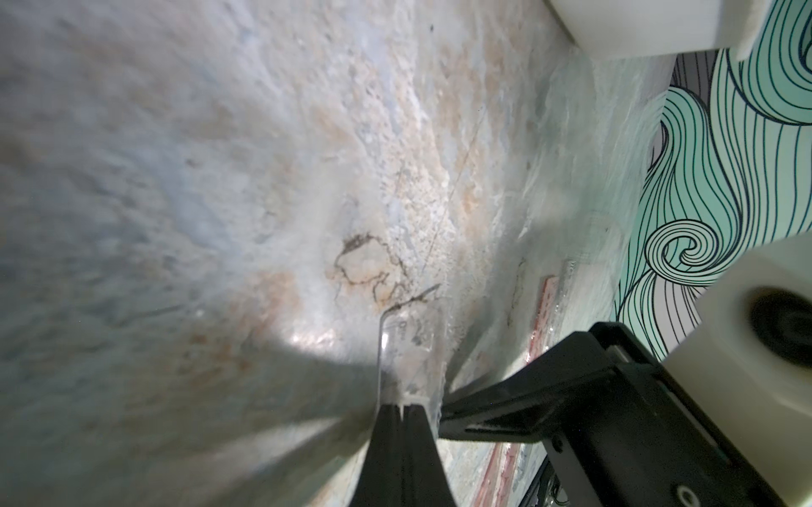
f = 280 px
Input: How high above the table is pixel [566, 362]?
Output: 36 mm.
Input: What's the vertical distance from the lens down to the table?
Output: 60 mm.
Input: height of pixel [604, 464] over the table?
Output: 58 mm.
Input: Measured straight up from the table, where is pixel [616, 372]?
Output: 54 mm.
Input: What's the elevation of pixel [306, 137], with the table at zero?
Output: 0 mm.
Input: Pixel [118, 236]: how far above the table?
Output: 0 mm.
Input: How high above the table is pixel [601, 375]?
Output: 49 mm.
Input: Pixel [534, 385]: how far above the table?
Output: 28 mm.
